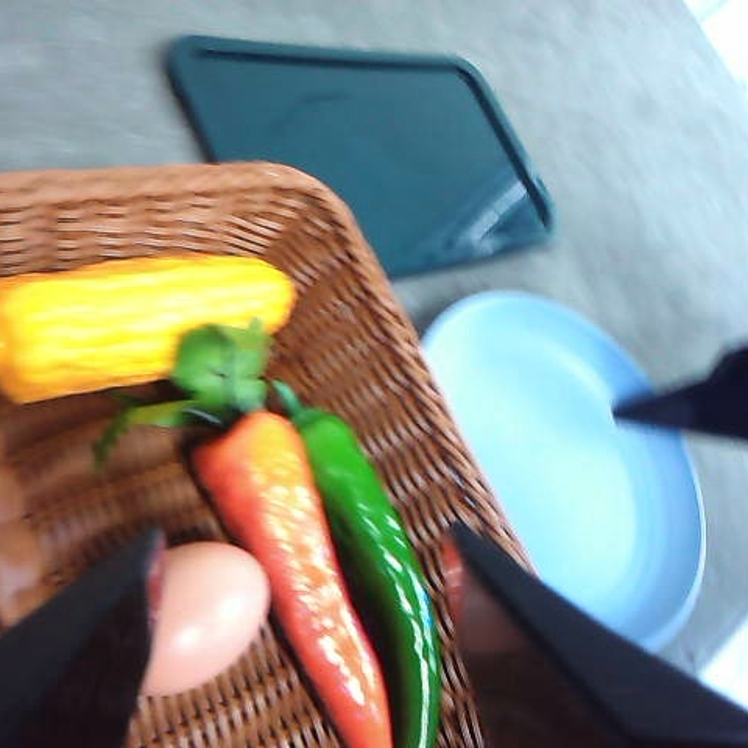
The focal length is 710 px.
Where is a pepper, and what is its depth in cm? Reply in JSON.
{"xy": [254, 471], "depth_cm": 26.1}
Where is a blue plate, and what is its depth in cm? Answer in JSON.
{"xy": [597, 491], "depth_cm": 42.8}
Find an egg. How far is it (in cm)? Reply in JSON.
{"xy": [212, 603], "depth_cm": 23.4}
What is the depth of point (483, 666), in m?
0.105
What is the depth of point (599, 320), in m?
0.508
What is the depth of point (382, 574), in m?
0.283
